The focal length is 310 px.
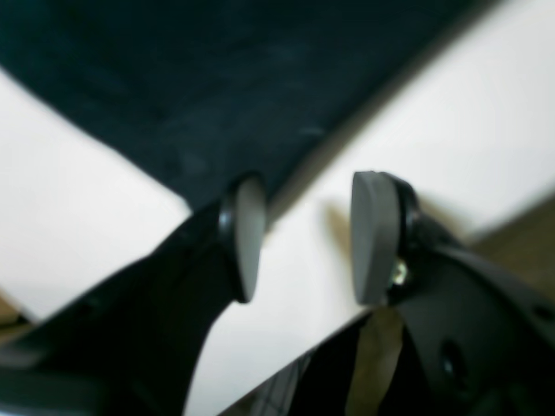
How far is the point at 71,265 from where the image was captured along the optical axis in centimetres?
23.3

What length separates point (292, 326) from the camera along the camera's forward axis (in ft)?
0.601

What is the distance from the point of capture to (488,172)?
0.117 m

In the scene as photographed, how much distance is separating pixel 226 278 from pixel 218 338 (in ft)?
0.451

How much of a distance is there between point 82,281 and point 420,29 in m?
0.257

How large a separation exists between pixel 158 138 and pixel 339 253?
0.355 ft

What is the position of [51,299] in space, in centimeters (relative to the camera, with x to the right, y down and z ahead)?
(-17.5, 7.2, 26.4)

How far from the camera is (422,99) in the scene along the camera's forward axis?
0.380ft

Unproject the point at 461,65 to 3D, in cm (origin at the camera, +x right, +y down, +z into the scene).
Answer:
(6.6, -5.1, 10.6)

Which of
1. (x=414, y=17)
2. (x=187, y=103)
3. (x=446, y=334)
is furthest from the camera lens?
(x=187, y=103)

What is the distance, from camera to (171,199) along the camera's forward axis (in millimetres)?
177

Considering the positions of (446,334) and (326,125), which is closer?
(446,334)

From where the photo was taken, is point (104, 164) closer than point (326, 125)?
No

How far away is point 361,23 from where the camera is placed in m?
0.114

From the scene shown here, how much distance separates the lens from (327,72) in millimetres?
125

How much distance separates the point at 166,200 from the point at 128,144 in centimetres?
3.4

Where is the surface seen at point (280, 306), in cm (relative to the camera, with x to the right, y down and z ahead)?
(0.2, 5.6, 18.0)

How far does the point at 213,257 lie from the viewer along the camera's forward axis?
8.5cm

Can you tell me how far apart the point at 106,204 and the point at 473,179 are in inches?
7.65

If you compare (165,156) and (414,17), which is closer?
(414,17)

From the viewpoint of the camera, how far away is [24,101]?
18.8 centimetres

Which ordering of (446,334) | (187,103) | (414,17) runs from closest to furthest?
(446,334)
(414,17)
(187,103)

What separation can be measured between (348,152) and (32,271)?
0.846 feet
